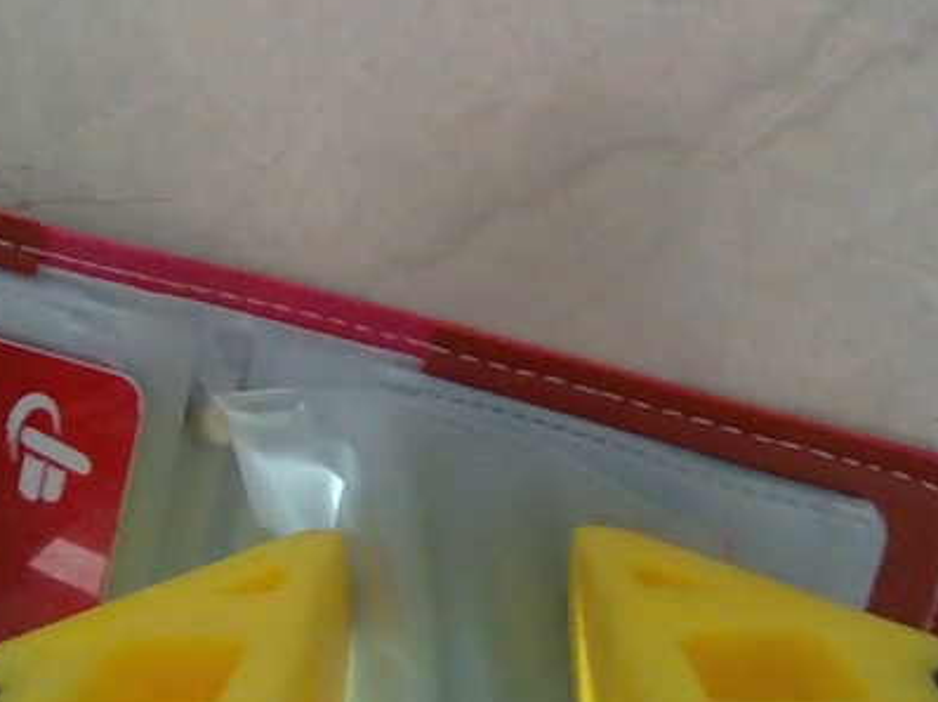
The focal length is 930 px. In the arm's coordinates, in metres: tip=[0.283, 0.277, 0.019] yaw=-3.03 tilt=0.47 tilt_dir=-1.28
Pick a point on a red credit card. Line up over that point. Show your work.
Red credit card: at (34, 427)
Going straight down, the gripper lands at: (459, 575)
Error right in the image ≈ -0.046 m
Error up in the image ≈ 0.015 m
Image right, in the arm's axes = (cos(yaw), sin(yaw)) = (cos(-3.03), sin(-3.03)) = (-0.994, -0.111)
Image up, in the arm's axes = (-sin(yaw), cos(yaw)) = (0.111, -0.994)
Move = error right × image right + error up × image up = -0.046 × (-0.994, -0.111) + 0.015 × (0.111, -0.994) = (0.047, -0.010) m
New position = tip + move = (0.283, 0.277) + (0.047, -0.010) = (0.330, 0.267) m
Length of the move = √(0.047² + (-0.010)²) = 0.048 m
Already lined up (within 0.02 m)? 0.048 ≥ 0.02, so no
